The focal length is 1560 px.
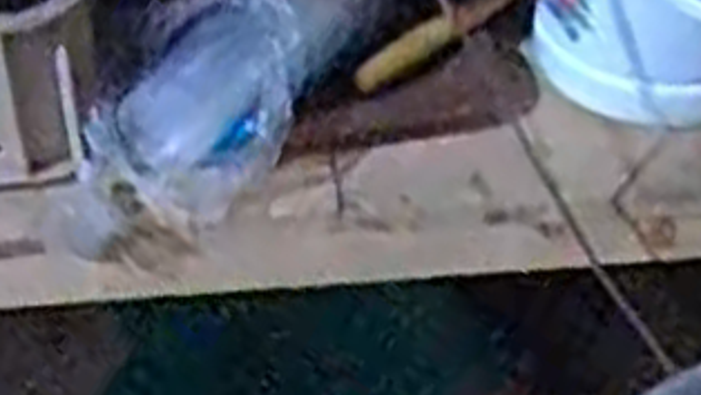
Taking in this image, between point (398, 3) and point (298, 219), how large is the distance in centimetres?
17.9

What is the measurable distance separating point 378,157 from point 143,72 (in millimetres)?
178

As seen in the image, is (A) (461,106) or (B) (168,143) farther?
(A) (461,106)

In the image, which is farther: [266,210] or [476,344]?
[476,344]

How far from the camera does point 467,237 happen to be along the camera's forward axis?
1097 mm

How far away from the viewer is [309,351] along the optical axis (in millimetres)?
1466

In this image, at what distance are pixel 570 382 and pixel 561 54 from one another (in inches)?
18.79

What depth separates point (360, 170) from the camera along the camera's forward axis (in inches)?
43.74

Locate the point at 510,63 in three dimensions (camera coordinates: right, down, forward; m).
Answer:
(0.117, -0.098, 1.161)

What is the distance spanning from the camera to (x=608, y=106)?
3.711ft

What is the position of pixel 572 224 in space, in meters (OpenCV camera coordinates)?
(0.149, 0.018, 1.056)

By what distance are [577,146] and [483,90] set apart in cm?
8.8

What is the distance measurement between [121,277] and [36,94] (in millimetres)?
140

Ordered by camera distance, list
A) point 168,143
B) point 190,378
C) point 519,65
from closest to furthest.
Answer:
point 168,143, point 519,65, point 190,378

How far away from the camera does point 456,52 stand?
1.154 meters

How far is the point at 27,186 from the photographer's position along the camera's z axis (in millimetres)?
1080

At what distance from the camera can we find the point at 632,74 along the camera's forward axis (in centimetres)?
110.8

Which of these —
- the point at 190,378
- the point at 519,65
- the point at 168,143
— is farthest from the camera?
the point at 190,378

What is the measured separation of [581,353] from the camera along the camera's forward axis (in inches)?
59.15

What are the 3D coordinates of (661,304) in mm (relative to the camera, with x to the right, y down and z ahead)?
(257, 89, 1299)

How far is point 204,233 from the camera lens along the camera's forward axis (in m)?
1.052

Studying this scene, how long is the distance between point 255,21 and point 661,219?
0.315 m
